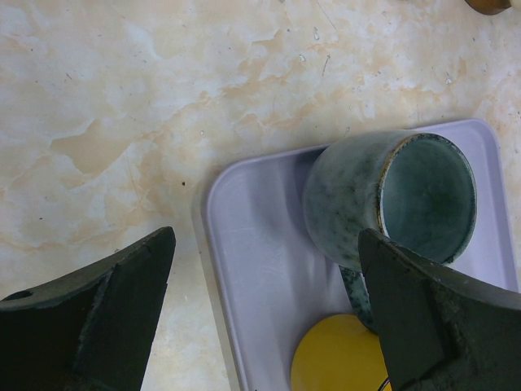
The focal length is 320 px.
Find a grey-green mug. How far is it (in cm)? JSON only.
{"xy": [402, 183], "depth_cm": 23.5}
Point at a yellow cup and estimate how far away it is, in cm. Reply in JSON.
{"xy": [339, 356], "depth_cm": 19.8}
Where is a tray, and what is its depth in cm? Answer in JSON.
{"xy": [281, 287], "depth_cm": 23.6}
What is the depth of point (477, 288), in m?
0.078
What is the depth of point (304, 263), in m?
0.244
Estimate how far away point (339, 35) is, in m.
0.262
